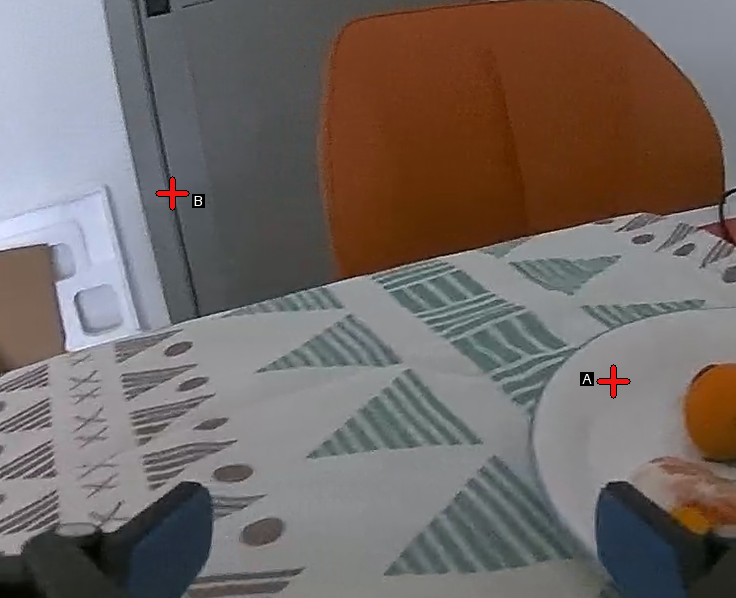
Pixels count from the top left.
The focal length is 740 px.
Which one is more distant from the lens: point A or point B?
Point B
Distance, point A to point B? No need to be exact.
Roughly 57 in
